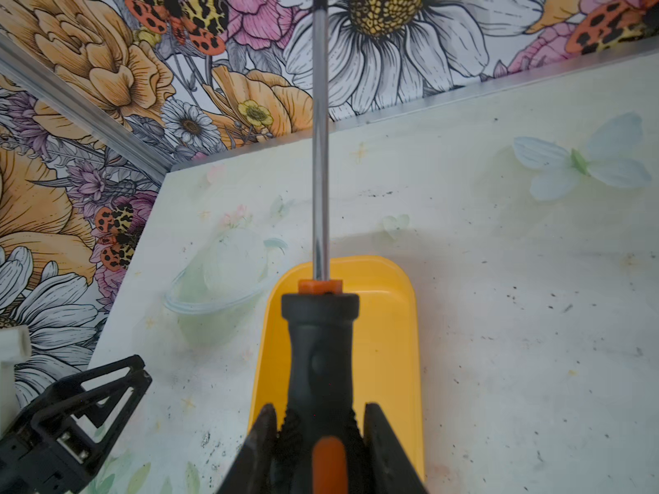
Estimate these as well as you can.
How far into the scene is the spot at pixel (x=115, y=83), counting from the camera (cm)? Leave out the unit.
52.7
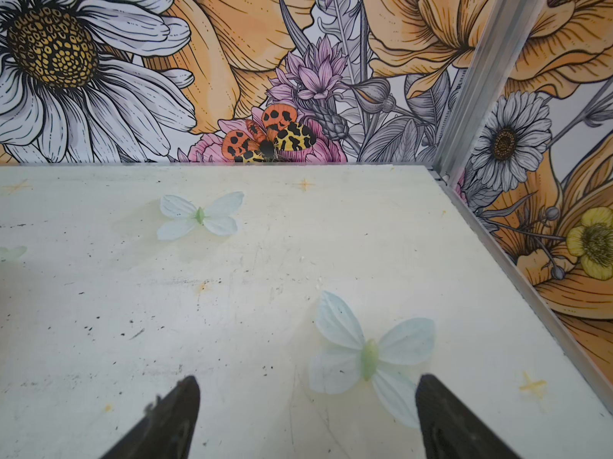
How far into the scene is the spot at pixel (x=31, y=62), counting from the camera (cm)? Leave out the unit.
33.9
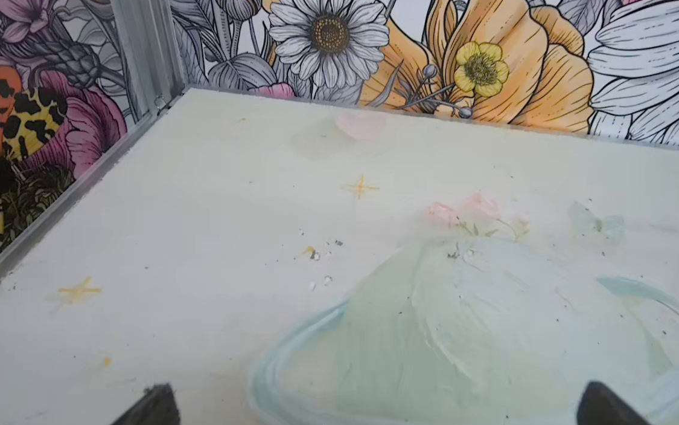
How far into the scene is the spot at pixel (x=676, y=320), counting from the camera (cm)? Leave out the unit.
24.6
